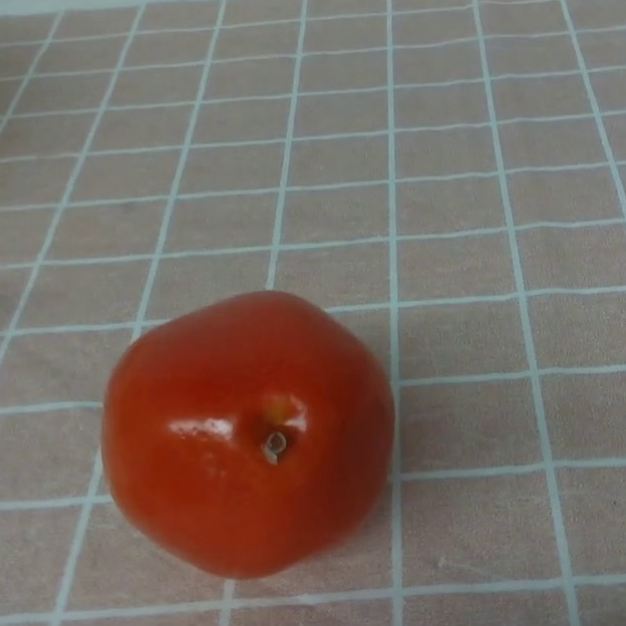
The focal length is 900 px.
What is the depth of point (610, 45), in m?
0.46
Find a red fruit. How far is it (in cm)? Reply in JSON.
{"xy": [249, 401], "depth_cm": 22.4}
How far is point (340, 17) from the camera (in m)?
0.51
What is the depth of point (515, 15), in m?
0.49
